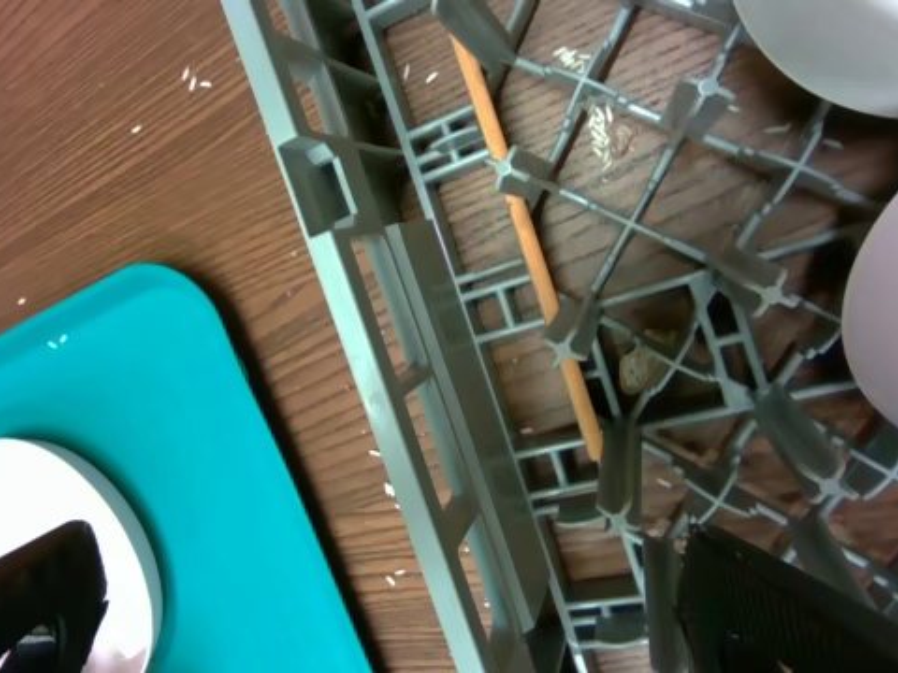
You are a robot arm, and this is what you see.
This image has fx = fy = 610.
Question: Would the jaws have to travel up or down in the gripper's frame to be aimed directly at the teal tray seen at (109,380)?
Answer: down

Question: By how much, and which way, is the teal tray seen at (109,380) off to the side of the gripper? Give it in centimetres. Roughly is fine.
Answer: left 17 centimetres

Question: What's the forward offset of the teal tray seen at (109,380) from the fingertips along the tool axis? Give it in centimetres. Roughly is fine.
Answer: 24 centimetres

